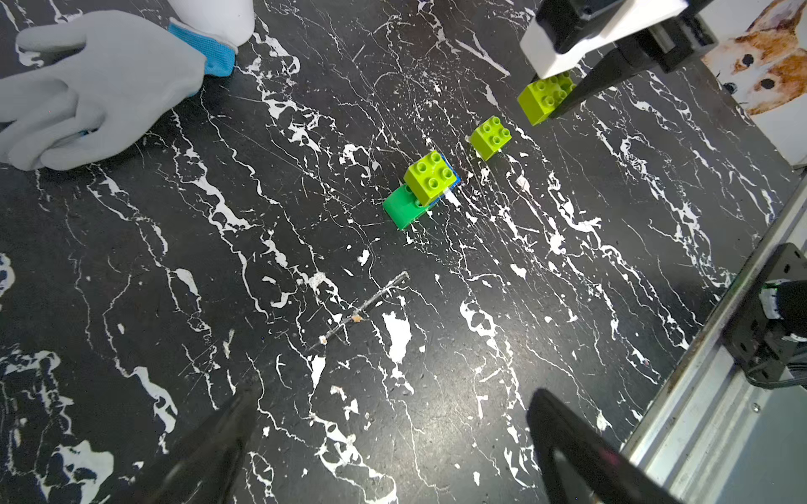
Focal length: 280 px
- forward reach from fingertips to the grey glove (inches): 7.8
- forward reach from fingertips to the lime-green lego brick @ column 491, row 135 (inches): 10.1
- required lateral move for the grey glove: left
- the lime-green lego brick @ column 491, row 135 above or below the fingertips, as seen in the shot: above
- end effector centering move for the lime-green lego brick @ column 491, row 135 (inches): right 4.1; up 2.1
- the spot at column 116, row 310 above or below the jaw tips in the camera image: above
